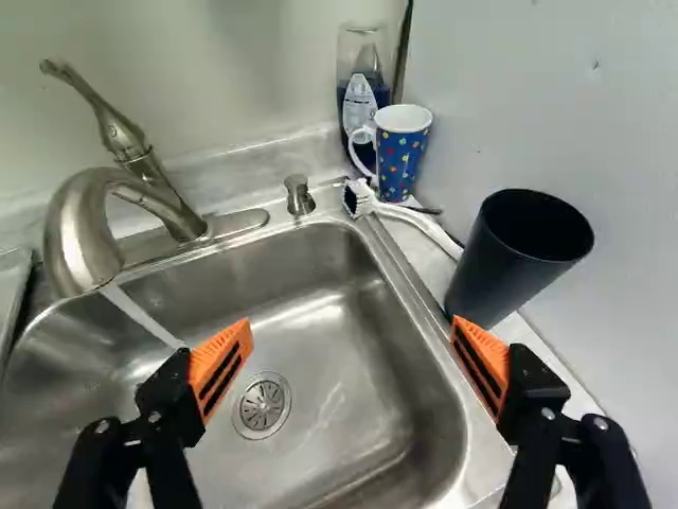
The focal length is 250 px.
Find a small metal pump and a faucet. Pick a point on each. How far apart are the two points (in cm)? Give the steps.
Small metal pump: at (299, 196), depth ≈ 45.4 cm
Faucet: at (79, 239), depth ≈ 19.0 cm
Difference in the image plane ≈ 15.7 cm
Depth difference = 45.4 - 19.0 = 26.4 cm
Total distance = √(difference in the image plane² + depth difference²) = √(15.7² + 26.4²) = 30.7 cm
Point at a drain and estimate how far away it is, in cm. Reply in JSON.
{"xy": [263, 404], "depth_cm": 48.9}
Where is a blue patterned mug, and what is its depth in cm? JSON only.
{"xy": [404, 153], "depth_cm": 39.2}
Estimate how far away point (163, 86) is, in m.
0.362
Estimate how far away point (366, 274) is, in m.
0.456
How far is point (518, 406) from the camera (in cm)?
11.0
